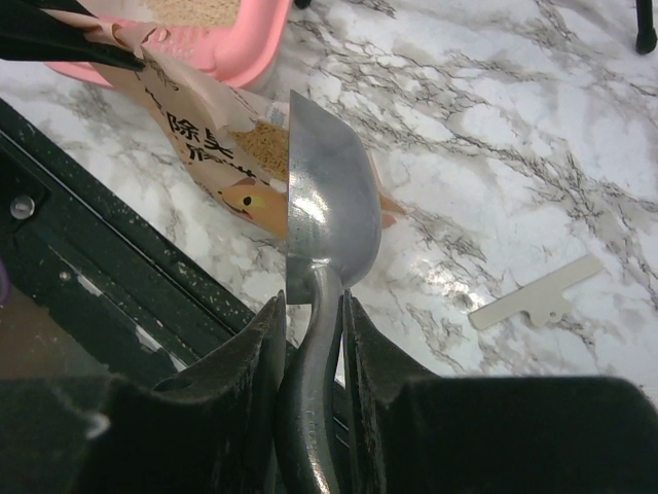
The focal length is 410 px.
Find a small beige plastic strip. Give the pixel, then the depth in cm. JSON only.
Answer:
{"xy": [535, 298], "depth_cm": 43.2}

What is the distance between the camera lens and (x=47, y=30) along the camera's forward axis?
0.662 ft

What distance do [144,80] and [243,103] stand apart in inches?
2.65

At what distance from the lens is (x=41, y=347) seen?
0.471 meters

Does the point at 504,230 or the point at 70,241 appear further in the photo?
the point at 70,241

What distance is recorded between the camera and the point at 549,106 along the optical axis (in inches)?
18.02

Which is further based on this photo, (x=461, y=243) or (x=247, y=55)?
(x=461, y=243)

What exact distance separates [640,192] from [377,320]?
322mm

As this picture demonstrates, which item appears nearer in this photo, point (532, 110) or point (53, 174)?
point (532, 110)

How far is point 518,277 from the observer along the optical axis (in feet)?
1.449

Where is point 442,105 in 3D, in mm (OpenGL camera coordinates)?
(129, 167, -467)

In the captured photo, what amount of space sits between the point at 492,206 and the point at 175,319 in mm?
385

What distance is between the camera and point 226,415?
63 millimetres

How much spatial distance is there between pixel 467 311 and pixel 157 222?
371 mm

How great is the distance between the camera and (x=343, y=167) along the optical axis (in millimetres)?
166

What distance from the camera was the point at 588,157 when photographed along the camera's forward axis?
449 millimetres

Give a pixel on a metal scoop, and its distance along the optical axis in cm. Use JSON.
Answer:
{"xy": [329, 206], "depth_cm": 15.6}

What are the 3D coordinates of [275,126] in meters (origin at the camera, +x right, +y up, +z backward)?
(-0.038, 0.082, -0.269)

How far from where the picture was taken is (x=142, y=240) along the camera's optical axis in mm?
484
